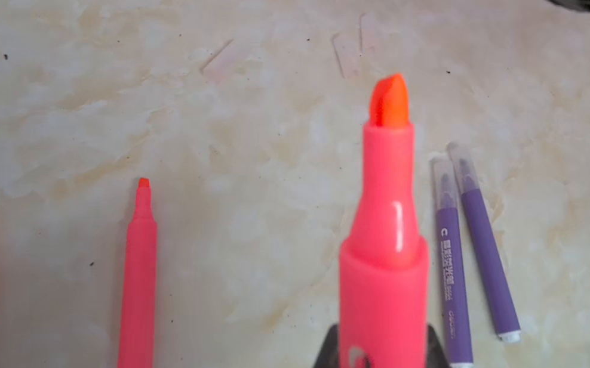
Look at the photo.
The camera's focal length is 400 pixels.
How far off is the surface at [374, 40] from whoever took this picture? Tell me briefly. 13.5 inches.
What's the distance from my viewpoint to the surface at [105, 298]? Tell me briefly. Looks like 9.9 inches.
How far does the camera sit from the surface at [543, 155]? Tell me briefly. 12.8 inches from the camera.
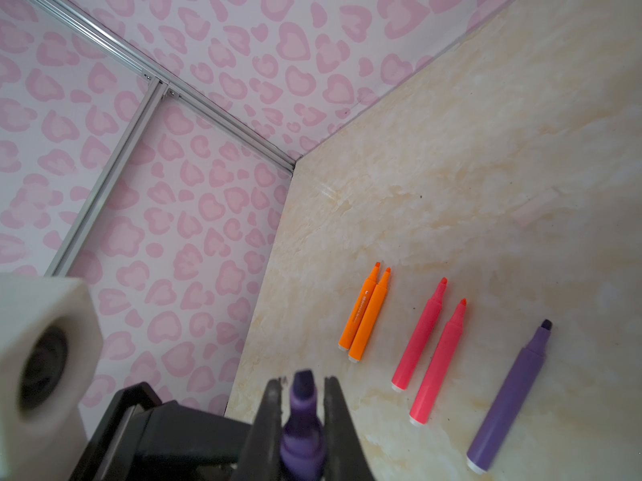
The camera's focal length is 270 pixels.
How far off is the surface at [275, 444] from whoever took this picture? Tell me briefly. 2.5 inches.
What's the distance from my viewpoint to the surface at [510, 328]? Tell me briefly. Looks like 9.7 inches.
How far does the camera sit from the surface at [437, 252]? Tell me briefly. 12.9 inches from the camera.
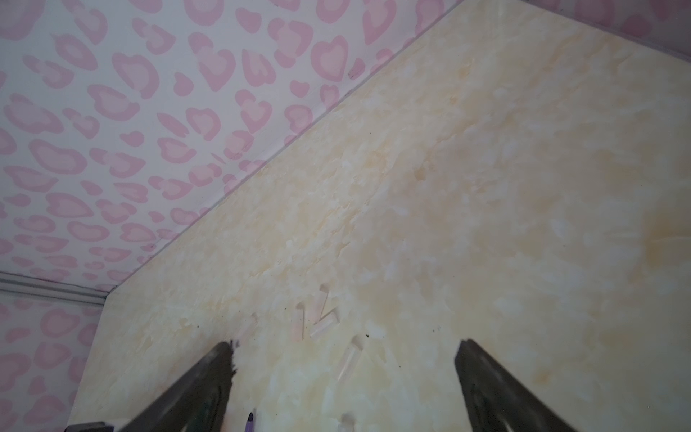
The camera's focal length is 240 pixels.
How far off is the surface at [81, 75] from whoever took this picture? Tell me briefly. 14.8 inches.
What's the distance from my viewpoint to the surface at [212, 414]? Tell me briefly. Looks like 3.2 inches.
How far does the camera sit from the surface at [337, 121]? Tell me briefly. 17.9 inches from the camera.
